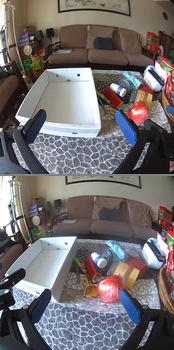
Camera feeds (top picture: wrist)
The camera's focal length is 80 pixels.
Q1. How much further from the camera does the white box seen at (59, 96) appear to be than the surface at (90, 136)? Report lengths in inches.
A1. ~7.7 in.

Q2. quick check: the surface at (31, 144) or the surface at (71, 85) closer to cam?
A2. The surface at (31, 144).

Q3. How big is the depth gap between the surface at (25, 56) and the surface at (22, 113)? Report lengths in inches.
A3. ~43.9 in.

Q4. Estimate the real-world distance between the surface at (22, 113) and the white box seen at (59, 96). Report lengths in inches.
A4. ~9.4 in.

